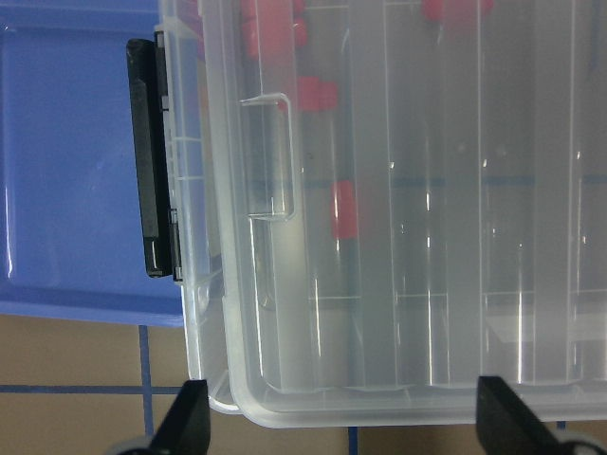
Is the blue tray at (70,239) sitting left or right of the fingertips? left
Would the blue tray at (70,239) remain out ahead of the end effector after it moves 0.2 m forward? yep
